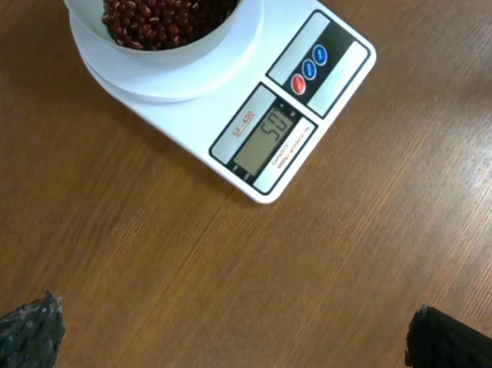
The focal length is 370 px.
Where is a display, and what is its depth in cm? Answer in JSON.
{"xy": [275, 127], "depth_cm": 28.2}
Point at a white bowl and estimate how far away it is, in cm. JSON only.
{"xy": [78, 2], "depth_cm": 23.5}
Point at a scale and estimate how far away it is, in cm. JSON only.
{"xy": [247, 106], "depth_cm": 28.0}
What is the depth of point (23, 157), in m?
0.300
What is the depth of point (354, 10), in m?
0.311
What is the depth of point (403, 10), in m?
0.310
